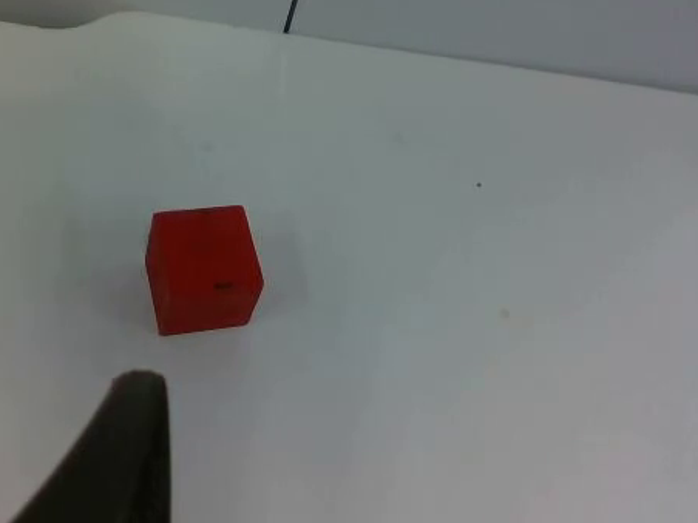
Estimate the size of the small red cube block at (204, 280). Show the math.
True span ~ 6.5 cm
Opposite edges: (196, 211), (211, 328)
Apparent span = sqrt((211 - 196)**2 + (328 - 211)**2) = 118 px
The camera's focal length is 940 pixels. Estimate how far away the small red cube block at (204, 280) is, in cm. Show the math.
Depth = focal length * true span / apparent span = 940 * 6.5 / 118 = 51.8 cm
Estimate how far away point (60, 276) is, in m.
0.520
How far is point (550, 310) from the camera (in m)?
0.556
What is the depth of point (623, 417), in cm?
51.9
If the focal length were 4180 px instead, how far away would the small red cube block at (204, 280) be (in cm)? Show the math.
Depth = focal length * true span / apparent span = 4180 * 6.5 / 118 = 230.3 cm
